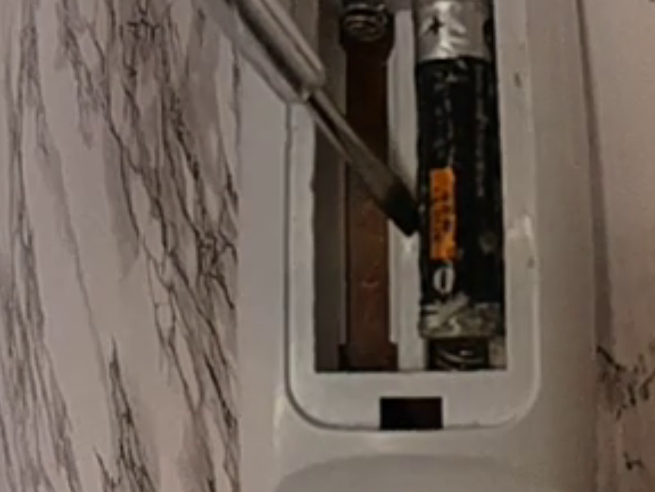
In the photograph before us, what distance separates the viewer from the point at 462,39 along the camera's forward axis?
87mm

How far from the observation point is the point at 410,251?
0.09 m

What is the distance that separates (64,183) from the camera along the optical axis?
307 millimetres

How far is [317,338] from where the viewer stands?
0.284 ft

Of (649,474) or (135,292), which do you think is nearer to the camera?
(649,474)

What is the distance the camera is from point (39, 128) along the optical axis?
13.38 inches

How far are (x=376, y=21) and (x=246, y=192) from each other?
2.6cm

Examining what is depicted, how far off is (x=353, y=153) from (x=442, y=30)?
0.02 meters

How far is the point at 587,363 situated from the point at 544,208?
0.061ft

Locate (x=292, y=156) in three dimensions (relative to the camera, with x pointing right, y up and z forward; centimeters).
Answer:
(-0.4, 1.0, 9.0)

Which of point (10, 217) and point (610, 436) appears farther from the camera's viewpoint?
point (10, 217)

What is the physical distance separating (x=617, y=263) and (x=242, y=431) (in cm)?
5.4

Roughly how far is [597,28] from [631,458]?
0.06m

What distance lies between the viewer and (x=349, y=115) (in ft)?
0.30

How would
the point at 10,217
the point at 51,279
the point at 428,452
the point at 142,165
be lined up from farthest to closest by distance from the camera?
the point at 10,217 > the point at 51,279 > the point at 142,165 > the point at 428,452

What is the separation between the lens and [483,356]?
8.4cm

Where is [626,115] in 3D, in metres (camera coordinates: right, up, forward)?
(0.040, 0.017, 0.096)

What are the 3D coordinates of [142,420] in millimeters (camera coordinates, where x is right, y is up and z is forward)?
(-61, -57, 244)

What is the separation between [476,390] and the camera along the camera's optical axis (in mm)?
83

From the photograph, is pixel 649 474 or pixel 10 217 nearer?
pixel 649 474

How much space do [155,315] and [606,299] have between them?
157 mm

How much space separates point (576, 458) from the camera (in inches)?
3.25

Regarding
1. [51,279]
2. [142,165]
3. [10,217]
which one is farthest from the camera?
[10,217]
